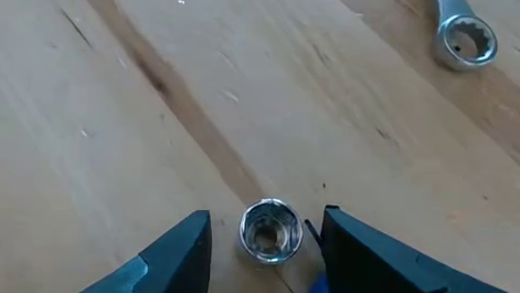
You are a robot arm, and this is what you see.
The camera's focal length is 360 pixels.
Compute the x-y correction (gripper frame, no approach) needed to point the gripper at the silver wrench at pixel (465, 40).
3.2 inches to the right, 2.0 inches up.
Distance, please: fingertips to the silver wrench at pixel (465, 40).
Around 4.3 inches.
